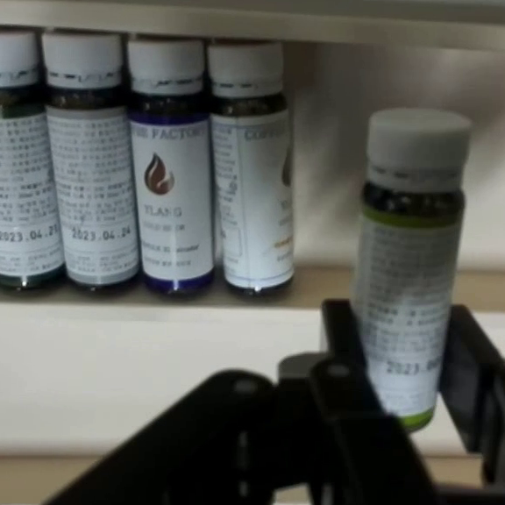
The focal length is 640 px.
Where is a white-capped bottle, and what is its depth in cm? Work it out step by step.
Position in the image: (410, 245)
Endpoints: (356, 265), (454, 274)
Size in the image = √((454 - 356)² + (274 - 265)²) = 98 px
Actual size ≈ 2.4 cm
Depth = focal length × actual size / size in the image = 640 × 2.4 / 98 = 15.7 cm
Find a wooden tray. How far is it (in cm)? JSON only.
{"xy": [191, 19], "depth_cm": 17.3}
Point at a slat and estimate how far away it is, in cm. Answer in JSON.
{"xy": [7, 307], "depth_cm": 20.9}
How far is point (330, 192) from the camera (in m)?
0.220
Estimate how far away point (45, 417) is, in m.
0.258
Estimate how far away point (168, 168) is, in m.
0.190
